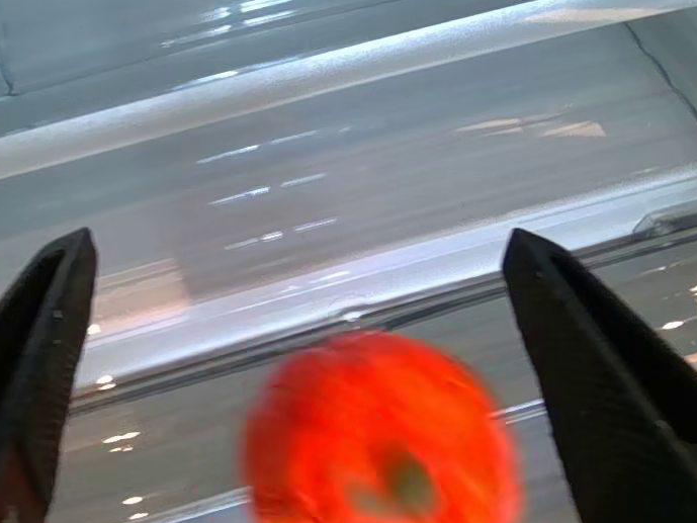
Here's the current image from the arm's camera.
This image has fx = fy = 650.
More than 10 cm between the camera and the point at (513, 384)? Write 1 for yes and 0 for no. 1
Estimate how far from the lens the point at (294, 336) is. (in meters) 0.293 m
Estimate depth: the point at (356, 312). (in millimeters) 295 mm
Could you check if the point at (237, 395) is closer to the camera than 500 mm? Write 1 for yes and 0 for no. 1
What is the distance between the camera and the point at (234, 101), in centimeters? 21.3 cm
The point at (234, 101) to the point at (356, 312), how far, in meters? 0.119 m
